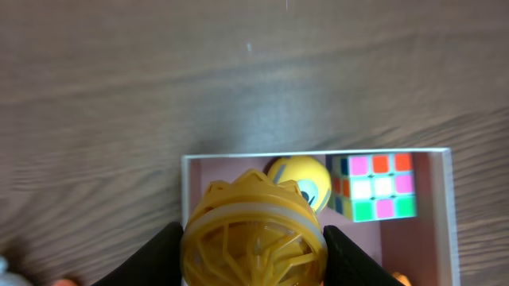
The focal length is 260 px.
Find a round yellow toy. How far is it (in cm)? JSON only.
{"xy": [301, 169], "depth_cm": 21.5}
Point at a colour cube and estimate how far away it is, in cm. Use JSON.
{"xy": [374, 195], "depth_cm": 21.5}
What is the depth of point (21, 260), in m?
0.241
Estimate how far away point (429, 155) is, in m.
0.198
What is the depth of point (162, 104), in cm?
26.1
